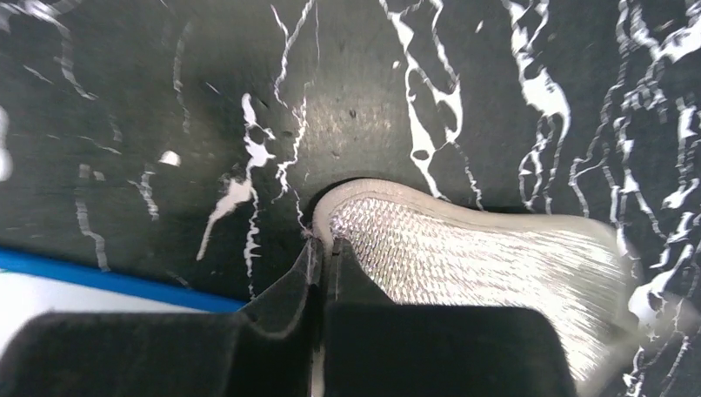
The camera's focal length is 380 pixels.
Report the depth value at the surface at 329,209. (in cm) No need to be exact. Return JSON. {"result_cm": 15}
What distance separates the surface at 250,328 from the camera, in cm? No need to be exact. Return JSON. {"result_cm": 4}
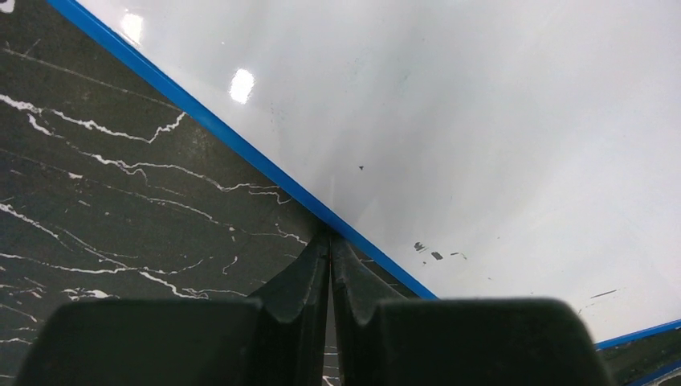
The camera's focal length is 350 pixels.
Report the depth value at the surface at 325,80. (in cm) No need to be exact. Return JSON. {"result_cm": 10}
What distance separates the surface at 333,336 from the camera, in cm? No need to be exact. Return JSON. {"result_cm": 20}
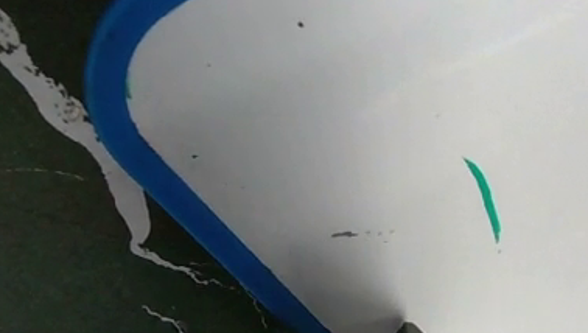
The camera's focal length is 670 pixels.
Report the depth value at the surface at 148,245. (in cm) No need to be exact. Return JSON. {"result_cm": 13}
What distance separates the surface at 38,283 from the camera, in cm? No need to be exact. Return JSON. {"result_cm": 13}
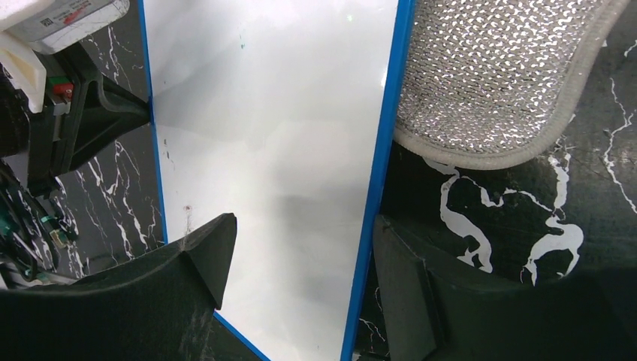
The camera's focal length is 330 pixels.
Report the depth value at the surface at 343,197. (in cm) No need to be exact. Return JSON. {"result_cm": 18}
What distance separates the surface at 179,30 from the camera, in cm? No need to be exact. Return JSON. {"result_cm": 22}
